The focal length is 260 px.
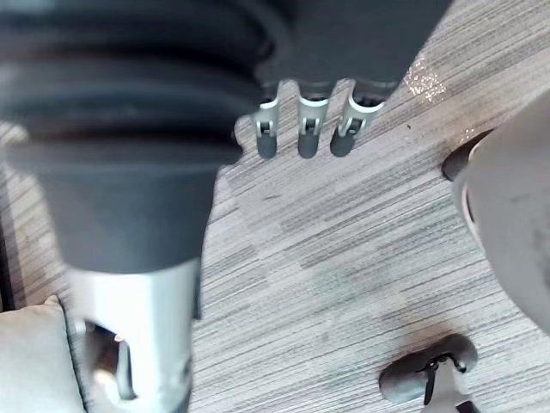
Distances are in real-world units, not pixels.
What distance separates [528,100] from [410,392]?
0.576 m

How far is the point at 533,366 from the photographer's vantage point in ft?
1.435

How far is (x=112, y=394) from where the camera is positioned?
100 mm

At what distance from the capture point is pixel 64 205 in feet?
0.245

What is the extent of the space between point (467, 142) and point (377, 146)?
156mm

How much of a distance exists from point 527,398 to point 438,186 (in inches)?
15.93

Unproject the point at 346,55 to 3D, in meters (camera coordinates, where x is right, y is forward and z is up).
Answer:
(0.019, 0.061, 0.037)

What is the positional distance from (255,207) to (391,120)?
347 mm

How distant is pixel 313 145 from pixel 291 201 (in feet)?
1.338

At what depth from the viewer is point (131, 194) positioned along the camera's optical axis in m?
0.066

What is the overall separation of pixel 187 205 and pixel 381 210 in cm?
52.8

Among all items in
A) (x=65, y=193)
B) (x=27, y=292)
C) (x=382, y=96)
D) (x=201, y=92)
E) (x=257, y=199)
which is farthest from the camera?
(x=27, y=292)

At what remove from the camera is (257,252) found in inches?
23.88

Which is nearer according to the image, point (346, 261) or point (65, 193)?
point (65, 193)

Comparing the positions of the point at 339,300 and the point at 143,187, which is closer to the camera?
the point at 143,187

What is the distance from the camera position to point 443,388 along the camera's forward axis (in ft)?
1.298

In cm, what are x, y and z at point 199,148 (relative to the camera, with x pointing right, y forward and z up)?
(-1.7, 6.4, 1.7)

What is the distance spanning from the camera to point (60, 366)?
0.704 metres

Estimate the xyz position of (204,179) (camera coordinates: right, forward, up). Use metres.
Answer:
(-0.018, 0.073, 0.010)

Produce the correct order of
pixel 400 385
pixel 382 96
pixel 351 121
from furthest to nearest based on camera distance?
pixel 400 385 > pixel 351 121 > pixel 382 96

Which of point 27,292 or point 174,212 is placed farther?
point 27,292

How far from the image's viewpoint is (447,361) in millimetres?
437

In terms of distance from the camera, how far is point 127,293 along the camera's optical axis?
81 millimetres
